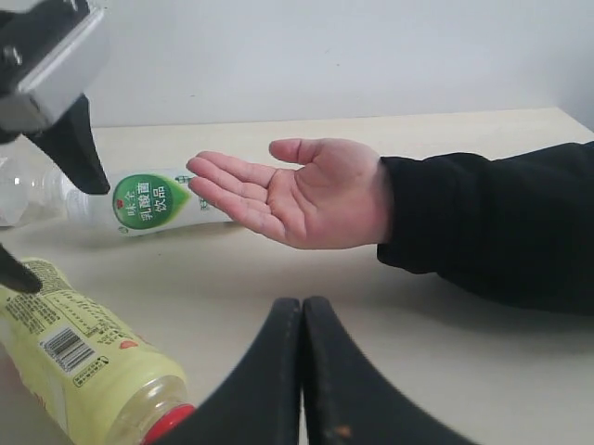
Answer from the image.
Operator: How far to go forward till I'm level with the dark sleeve located at (483, 223)? Report lengths in cm.
Robot: 17
Operator: How far does the hand have to reach forward to get level with the white-green label located at (153, 205)? Report lengths in cm.
Robot: 29
Operator: The dark sleeve located at (483, 223) sits on which side of the fingers, left or right?
Robot: right
